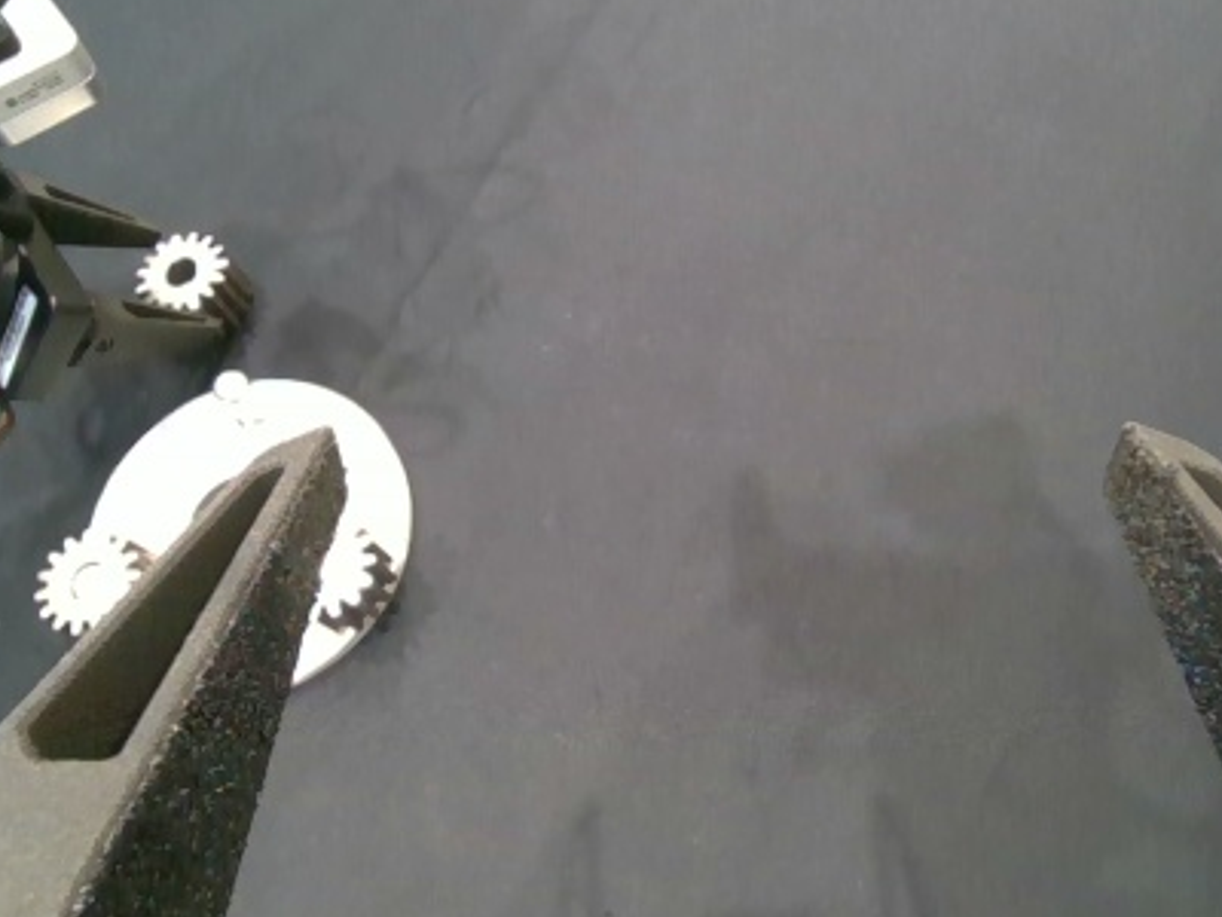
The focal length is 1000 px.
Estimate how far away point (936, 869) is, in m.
0.346
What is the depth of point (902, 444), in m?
0.403
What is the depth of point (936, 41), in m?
0.476
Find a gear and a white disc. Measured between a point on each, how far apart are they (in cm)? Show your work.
Gear: at (93, 573), depth: about 40.6 cm
White disc: at (203, 444), depth: about 42.7 cm
Offset in the image plane: about 6.5 cm
Depth offset = 42.7 - 40.6 = 2.1 cm
Straight-line distance = sqrt(offset in the image plane^2 + depth offset^2) = sqrt(6.5^2 + 2.1^2) = 6.8 cm
